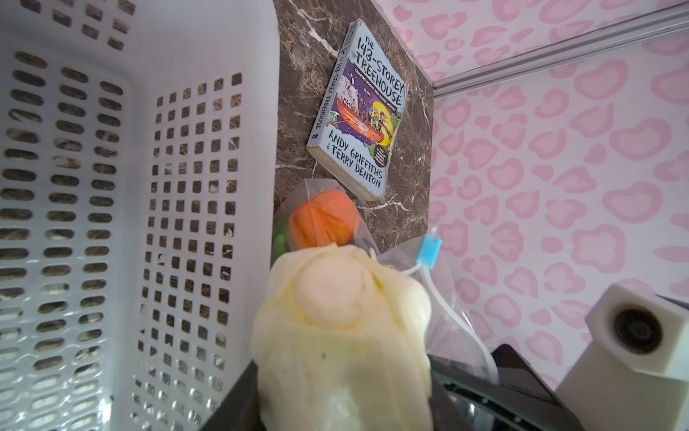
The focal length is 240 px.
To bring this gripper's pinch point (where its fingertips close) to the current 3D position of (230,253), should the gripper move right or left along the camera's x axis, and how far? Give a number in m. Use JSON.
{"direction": "left", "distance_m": 0.052}

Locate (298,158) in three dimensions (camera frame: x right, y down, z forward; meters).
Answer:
(-0.042, -0.060, 0.274)

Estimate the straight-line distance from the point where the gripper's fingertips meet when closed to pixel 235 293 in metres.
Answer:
0.056

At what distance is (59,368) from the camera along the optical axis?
0.137m

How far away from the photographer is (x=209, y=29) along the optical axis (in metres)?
0.125

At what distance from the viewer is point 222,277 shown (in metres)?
0.125

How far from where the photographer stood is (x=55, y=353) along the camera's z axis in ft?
0.444

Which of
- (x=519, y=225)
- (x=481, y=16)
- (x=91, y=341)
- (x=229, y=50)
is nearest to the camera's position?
(x=229, y=50)

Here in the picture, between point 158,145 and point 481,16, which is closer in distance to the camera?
point 158,145

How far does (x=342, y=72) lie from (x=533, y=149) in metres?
0.501

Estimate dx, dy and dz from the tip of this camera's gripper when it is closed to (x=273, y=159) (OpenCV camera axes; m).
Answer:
(-0.031, -0.077, 0.029)

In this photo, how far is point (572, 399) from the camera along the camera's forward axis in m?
0.142

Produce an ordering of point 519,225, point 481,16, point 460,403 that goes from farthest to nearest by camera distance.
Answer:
point 519,225 > point 481,16 > point 460,403

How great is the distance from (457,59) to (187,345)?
696 millimetres

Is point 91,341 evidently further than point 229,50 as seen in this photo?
Yes

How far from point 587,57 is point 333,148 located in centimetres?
59.8

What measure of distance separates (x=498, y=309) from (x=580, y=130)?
398mm

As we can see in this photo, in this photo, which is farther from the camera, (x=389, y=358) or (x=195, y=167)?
(x=195, y=167)

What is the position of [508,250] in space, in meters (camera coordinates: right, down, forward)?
(0.408, 0.079, 0.565)

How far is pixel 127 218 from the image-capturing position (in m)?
0.158

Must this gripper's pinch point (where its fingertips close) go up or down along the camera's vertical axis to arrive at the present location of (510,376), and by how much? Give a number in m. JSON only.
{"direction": "down", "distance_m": 0.036}

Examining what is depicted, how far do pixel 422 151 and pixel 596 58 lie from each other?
0.366m

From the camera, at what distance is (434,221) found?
674 mm

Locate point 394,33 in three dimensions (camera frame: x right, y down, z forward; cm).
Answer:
(11.8, -33.7, 47.8)

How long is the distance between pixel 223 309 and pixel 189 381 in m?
0.048

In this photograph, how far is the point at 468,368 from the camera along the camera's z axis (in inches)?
5.05

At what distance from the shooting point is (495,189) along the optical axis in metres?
0.586
